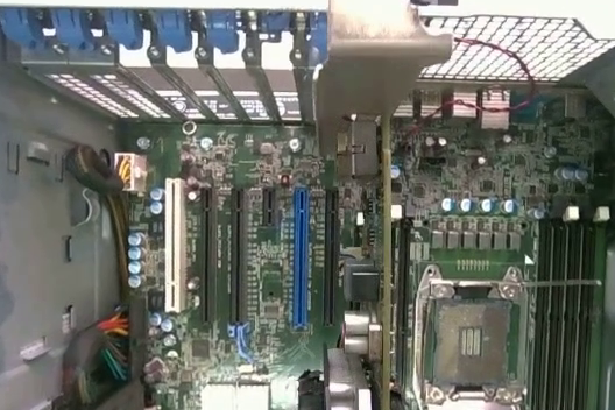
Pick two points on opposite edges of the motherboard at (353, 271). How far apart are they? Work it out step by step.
Physical size ≈ 31.4 cm
Endpoints: (131, 266), (601, 278)
Size in the image = sqrt((601 - 131)^2 + (278 - 266)^2) = 470 px
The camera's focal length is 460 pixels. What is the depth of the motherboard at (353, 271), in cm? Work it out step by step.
Depth = focal length * physical size / size in the image = 460 * 31.4 / 470 = 30.7 cm
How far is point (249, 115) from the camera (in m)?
0.29
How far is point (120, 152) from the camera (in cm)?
30.1
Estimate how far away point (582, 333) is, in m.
0.30
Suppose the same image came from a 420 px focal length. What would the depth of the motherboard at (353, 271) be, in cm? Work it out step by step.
Depth = focal length * physical size / size in the image = 420 * 31.4 / 470 = 28.1 cm
